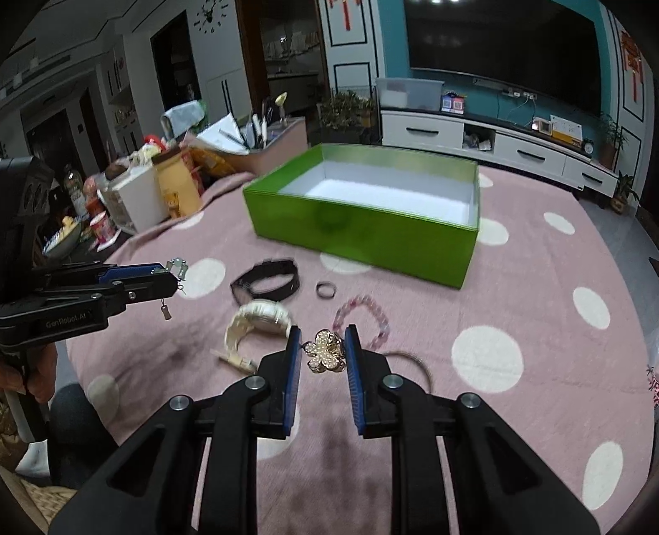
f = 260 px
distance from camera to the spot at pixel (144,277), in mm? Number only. 143
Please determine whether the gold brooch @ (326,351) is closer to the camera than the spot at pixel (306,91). yes
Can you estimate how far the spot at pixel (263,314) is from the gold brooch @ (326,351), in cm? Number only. 9.8
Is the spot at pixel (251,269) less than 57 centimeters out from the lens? yes
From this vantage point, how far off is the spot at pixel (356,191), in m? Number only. 0.423
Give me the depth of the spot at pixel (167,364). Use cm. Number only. 20.5
